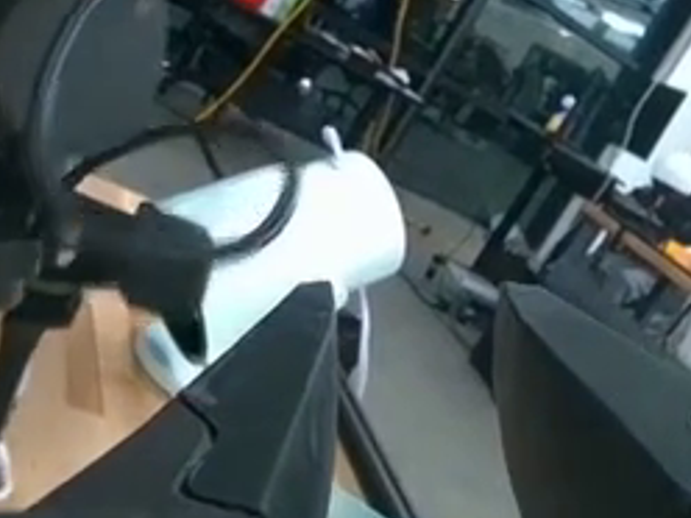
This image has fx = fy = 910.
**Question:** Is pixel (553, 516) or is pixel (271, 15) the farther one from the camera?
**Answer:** I'd go with pixel (271, 15).

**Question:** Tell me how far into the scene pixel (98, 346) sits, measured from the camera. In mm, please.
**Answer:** Estimated at 584 millimetres.

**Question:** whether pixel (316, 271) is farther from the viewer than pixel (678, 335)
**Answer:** No.

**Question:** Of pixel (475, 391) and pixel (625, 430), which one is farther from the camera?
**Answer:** Pixel (475, 391) is the more distant one.

